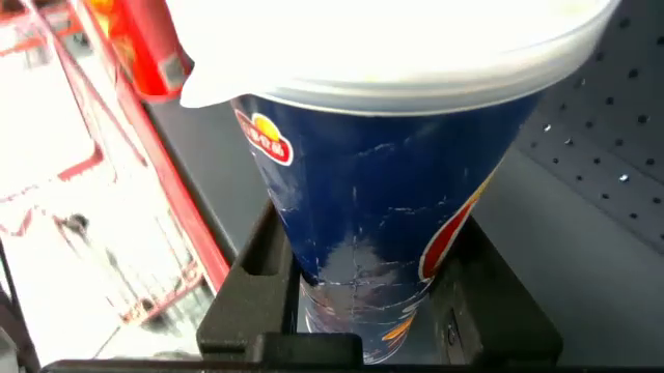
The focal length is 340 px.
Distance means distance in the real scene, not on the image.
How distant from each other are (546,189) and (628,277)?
0.291 feet

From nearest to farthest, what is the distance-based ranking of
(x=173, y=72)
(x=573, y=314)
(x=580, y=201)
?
(x=573, y=314)
(x=580, y=201)
(x=173, y=72)

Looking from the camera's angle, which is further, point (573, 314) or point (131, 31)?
point (131, 31)

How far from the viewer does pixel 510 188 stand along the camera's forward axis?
31.1cm

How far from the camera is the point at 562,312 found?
9.88 inches

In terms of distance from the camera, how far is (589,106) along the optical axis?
264mm

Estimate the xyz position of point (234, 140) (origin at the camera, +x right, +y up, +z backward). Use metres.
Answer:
(-0.094, 0.045, -0.332)

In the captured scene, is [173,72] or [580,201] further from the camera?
[173,72]

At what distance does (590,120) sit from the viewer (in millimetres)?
269

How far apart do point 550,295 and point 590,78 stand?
0.546 feet

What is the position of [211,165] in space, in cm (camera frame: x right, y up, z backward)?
(-11.0, 2.0, -31.4)

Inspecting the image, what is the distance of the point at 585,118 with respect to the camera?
0.271 metres

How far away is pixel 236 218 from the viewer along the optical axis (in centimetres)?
28.4

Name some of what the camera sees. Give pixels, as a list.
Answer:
- red wire cart [93, 207]

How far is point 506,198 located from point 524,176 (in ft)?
0.108

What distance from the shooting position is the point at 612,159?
10.56 inches

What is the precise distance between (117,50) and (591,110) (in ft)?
1.375

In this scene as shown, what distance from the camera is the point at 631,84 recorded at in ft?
0.779
